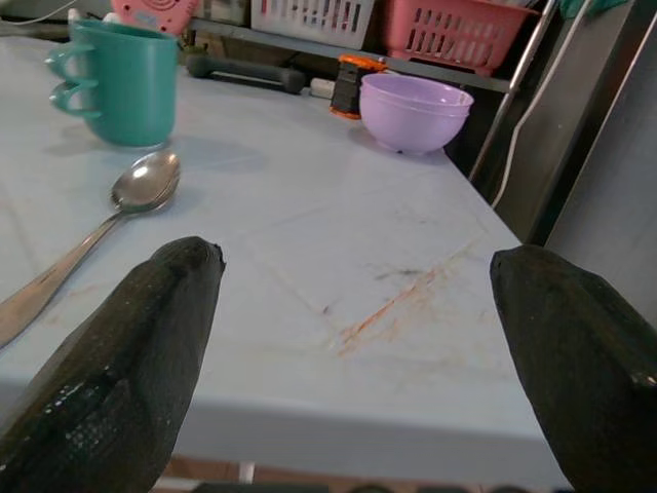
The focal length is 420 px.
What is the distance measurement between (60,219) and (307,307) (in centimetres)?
16.2

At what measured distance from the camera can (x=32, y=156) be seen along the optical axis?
322 mm

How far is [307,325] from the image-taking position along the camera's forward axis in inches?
8.23

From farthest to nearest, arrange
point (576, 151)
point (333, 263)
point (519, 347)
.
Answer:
point (576, 151), point (333, 263), point (519, 347)

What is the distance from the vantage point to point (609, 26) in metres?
0.64

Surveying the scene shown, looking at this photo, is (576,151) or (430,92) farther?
(576,151)

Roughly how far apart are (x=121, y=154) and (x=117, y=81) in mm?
60

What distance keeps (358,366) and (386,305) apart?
0.06 m

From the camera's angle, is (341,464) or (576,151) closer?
(341,464)

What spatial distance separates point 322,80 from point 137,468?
782 millimetres

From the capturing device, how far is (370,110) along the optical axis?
0.52 meters

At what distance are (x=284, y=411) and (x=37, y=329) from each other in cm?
11.1

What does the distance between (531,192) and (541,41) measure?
11.19 inches

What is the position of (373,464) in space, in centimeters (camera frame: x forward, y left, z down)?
(17.5, -2.0, 9.6)

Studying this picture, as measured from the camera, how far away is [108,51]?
319 mm

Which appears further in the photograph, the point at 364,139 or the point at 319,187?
the point at 364,139

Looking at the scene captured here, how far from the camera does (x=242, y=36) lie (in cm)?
78.0

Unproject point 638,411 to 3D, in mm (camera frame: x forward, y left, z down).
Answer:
(57, -43, 24)

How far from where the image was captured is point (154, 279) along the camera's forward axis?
73 millimetres

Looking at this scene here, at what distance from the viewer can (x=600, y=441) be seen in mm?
63

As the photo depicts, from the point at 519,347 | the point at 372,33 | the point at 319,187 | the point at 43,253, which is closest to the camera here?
the point at 519,347

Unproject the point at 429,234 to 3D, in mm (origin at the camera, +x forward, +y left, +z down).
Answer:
(334, -83, -4)

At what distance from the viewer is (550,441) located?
7.7 centimetres
